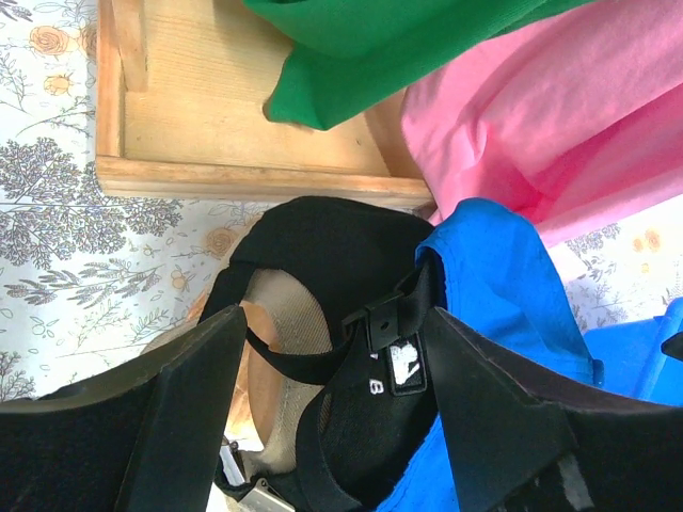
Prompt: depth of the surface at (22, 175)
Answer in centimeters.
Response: 32.3 centimeters

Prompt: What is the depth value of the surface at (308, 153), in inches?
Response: 16.6 inches

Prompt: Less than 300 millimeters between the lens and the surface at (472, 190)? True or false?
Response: false

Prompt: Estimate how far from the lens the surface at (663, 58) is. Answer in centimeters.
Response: 26.7 centimeters

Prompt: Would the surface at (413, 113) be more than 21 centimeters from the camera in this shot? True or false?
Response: true

